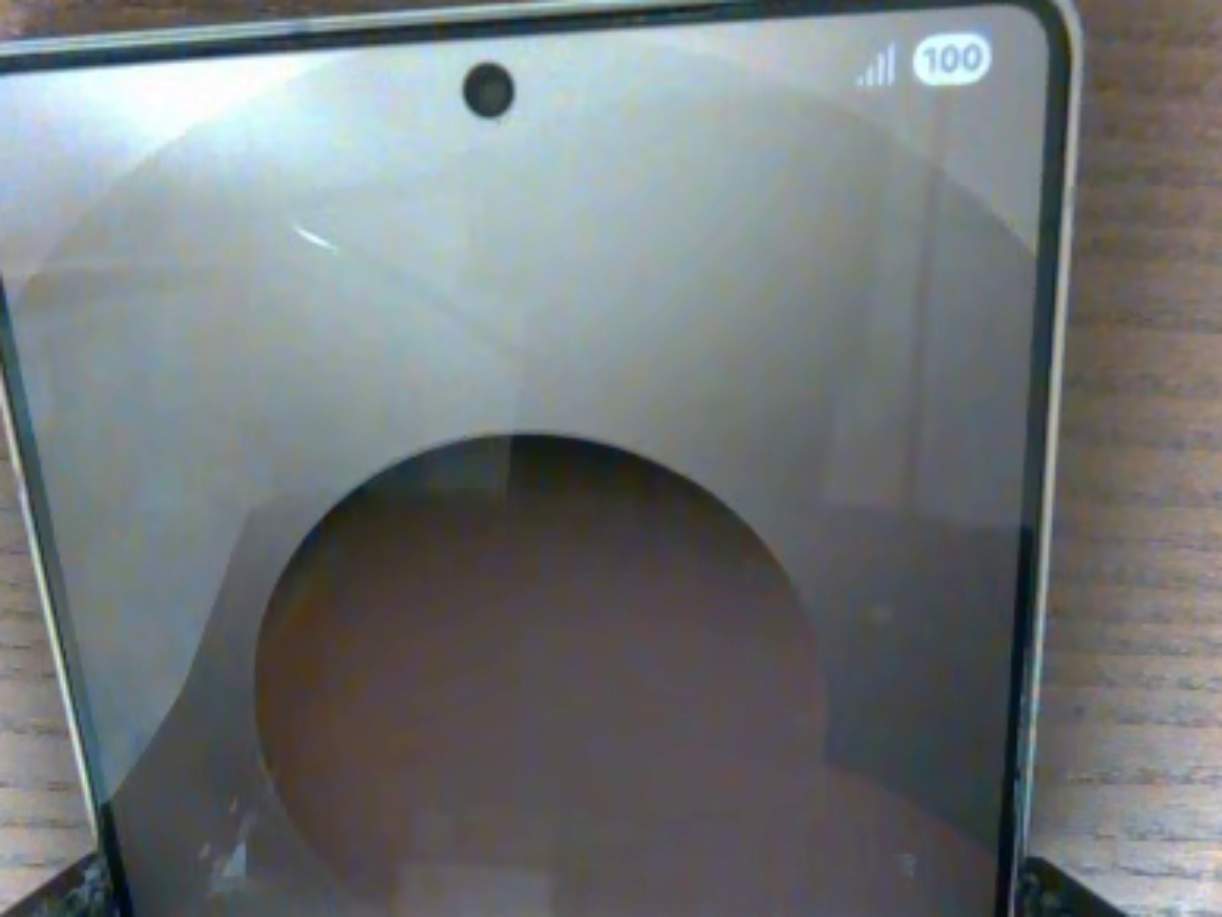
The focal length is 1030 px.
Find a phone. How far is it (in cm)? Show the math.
Location: (530, 304)
Opposite edges: (35, 554), (1042, 550)
Span in the image = sqrt((1042 - 35)^2 + (554 - 550)^2) = 1007 px
True span: about 7.7 cm
Distance from the camera = focal length * true span / span in the image = 1030 * 7.7 / 1007 = 7.9 cm
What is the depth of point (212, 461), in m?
0.076
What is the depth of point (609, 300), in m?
0.072
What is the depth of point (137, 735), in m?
0.082
